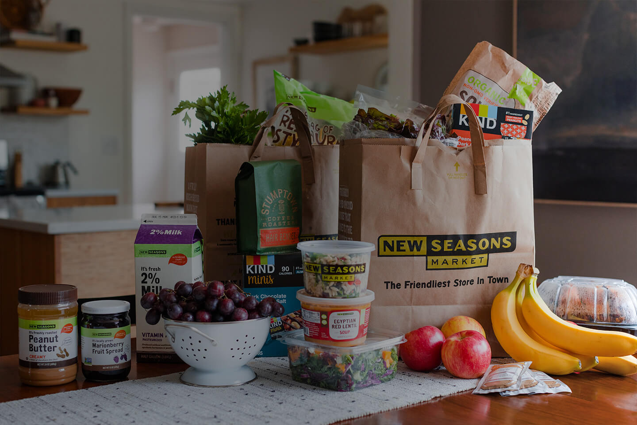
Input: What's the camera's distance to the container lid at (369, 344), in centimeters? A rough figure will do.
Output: 132
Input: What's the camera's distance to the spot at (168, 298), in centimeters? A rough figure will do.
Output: 131
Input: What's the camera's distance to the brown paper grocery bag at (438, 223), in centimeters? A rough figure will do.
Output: 143
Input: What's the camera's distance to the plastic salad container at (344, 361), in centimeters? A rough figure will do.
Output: 131
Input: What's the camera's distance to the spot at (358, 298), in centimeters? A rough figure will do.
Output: 131
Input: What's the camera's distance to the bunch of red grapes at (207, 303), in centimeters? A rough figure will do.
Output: 130
